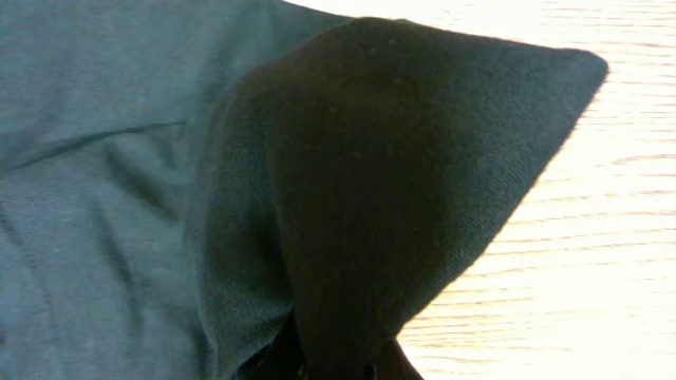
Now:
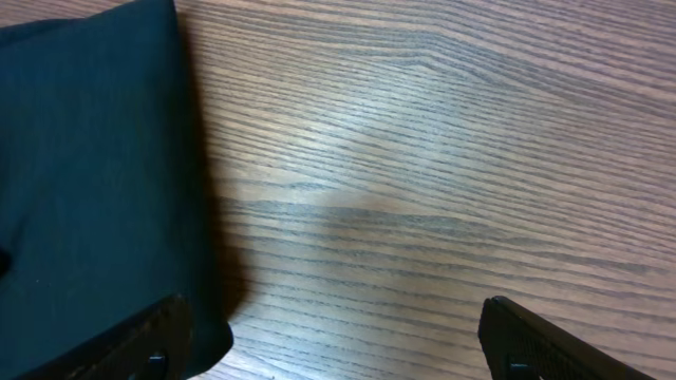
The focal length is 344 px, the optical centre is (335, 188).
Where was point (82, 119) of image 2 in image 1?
out of view
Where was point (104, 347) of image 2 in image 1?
on the gripper
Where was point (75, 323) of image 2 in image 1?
out of view
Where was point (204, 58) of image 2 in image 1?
out of view
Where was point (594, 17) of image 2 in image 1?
out of view
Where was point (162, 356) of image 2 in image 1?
on the gripper
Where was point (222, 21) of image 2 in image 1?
out of view
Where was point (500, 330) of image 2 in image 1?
on the gripper
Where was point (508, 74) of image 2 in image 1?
out of view
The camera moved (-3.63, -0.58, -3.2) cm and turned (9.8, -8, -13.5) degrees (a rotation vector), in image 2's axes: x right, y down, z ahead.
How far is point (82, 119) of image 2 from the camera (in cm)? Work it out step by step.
Match in image 1: out of view, so can't triangulate
Estimated depth: about 21.0 cm
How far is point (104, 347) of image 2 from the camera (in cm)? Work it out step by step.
Match in image 1: it moves with the camera, so can't triangulate
Estimated depth: about 6.3 cm
